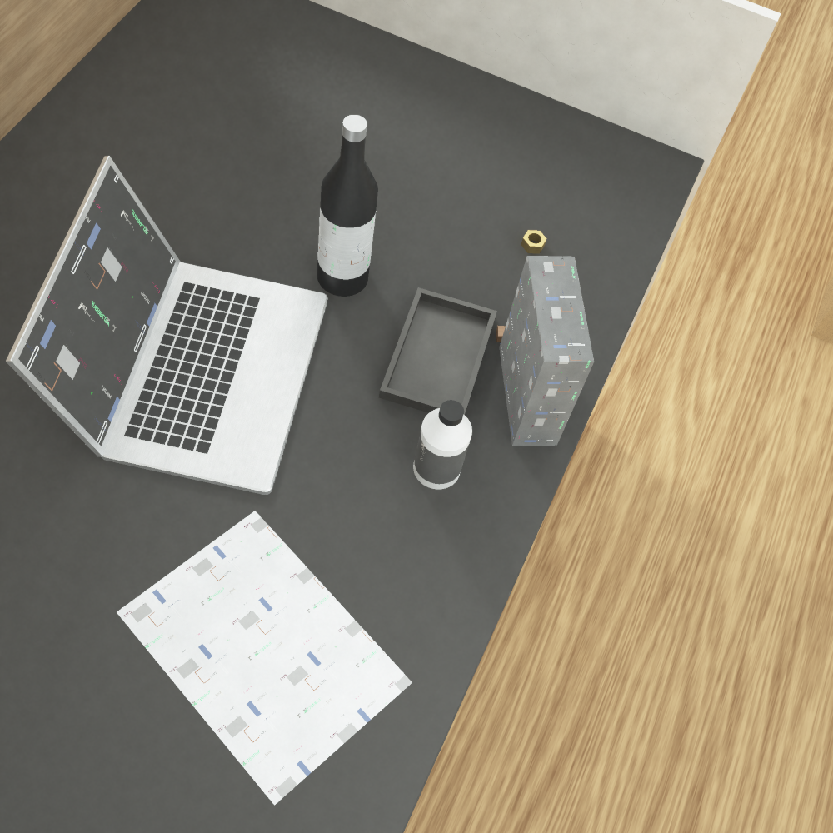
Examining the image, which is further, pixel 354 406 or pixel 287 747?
pixel 354 406

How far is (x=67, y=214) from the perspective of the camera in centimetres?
158.4

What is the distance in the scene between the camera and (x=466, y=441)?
1.333 metres

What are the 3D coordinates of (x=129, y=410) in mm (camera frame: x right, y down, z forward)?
(-379, -8, 1410)

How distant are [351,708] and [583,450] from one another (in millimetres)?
1377

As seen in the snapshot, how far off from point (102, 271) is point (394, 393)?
1.358ft

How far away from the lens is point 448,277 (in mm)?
1601

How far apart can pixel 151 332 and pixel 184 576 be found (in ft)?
1.192

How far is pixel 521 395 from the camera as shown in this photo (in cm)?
140.1

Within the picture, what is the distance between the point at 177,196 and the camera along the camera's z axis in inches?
64.03

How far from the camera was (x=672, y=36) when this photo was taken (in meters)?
1.642

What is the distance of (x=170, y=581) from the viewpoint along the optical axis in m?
1.306

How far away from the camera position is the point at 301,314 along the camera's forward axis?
152.1cm

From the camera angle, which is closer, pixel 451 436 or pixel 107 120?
pixel 451 436

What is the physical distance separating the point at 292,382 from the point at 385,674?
1.381ft

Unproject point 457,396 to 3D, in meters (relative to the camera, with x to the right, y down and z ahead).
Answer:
(0.058, -0.028, 1.489)
